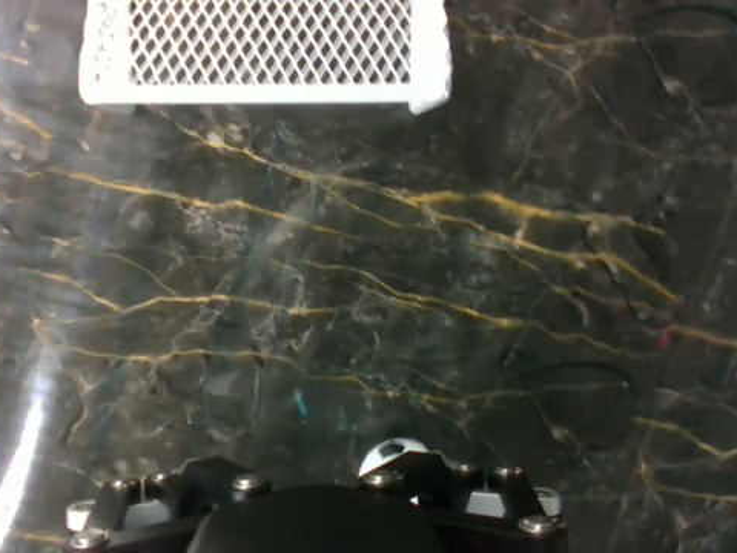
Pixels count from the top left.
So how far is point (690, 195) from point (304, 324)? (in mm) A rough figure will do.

The distance separating point (690, 195) and point (304, 324) is roughly 163 mm.

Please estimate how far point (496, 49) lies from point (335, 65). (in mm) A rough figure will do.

Point (496, 49) and point (335, 65) sit about 63 mm from each other.

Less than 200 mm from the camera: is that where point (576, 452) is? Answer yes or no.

no

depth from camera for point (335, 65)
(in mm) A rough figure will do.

The distance from the camera to point (335, 65) comes out to 260 mm.

